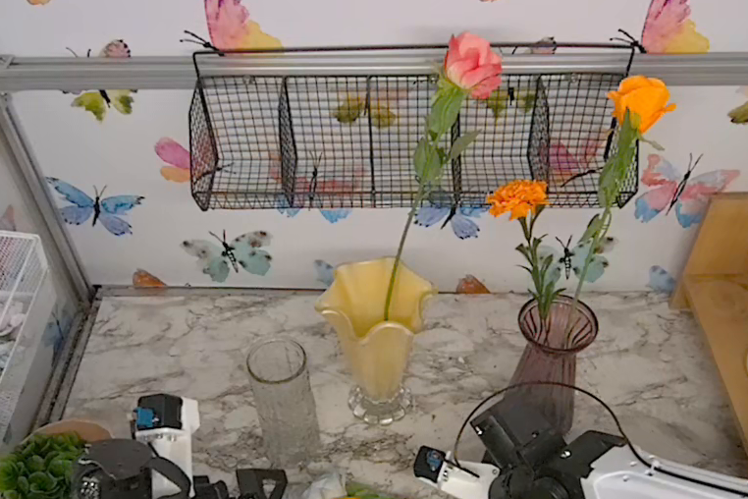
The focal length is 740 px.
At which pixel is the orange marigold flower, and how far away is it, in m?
(518, 198), 0.843 m
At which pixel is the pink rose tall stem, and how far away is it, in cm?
(474, 68), 81.2 cm
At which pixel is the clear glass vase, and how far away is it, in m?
(278, 366), 0.951 m
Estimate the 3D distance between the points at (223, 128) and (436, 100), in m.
0.308
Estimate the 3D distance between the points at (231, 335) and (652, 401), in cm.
65.9
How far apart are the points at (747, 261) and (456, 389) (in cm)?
49.0
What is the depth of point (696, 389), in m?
1.113
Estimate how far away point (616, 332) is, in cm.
117.9
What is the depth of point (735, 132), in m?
1.042
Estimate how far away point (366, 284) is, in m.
0.970
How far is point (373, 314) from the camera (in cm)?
99.7
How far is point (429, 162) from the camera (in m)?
0.889
